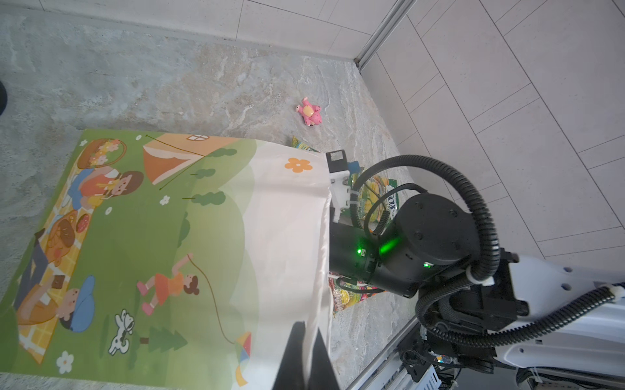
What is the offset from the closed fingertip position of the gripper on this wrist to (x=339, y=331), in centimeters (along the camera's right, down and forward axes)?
(6.2, 17.0, 30.0)

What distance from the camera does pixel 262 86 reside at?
502 mm

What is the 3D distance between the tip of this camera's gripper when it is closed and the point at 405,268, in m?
0.133

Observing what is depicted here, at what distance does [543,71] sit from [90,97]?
0.862 metres

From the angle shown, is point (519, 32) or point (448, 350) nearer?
point (448, 350)

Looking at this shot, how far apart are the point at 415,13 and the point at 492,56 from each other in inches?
9.78

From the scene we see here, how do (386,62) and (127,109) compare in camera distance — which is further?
(386,62)

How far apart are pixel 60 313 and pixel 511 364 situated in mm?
464

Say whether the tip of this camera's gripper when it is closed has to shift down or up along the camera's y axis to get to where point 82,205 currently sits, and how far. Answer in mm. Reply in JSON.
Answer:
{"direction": "up", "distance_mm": 47}

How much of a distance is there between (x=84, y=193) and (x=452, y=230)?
1.178 feet

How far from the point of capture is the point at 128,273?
0.651 feet

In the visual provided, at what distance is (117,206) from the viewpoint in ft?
0.721

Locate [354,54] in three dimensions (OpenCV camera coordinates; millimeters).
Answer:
(169, -478, 752)

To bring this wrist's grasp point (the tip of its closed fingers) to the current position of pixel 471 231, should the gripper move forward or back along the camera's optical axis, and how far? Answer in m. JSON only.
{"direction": "forward", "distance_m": 0.077}

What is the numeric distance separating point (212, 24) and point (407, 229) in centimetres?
56.9

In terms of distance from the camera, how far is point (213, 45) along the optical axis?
1.556ft

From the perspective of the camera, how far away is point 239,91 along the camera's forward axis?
0.467 meters

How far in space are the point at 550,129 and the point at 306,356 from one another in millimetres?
713

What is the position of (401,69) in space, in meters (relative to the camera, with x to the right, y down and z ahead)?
(0.306, -0.397, 0.694)

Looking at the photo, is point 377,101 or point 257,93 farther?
point 377,101

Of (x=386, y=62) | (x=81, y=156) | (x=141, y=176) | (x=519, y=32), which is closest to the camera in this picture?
(x=141, y=176)

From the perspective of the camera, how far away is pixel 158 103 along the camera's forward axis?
1.227 ft

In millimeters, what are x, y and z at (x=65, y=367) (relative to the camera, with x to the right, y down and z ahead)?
(-203, 131, 183)

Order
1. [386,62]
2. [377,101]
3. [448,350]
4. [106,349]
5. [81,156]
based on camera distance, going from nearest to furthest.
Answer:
[106,349] → [81,156] → [448,350] → [386,62] → [377,101]

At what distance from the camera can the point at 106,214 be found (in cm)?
21.9

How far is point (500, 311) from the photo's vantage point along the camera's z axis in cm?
18.9

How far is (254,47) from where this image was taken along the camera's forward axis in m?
0.530
